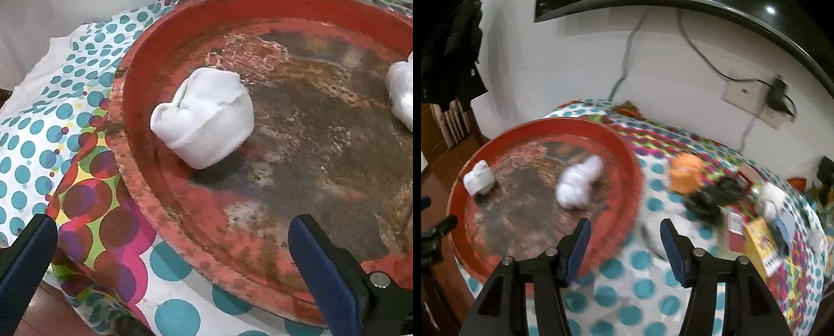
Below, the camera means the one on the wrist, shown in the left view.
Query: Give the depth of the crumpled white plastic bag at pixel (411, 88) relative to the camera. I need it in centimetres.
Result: 19.1 centimetres
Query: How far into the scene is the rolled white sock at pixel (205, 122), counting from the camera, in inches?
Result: 6.4 inches
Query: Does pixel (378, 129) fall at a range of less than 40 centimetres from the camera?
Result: yes
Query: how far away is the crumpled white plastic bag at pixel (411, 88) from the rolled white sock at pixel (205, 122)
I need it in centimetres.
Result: 17.2 centimetres
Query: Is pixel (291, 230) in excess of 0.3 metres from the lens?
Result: no
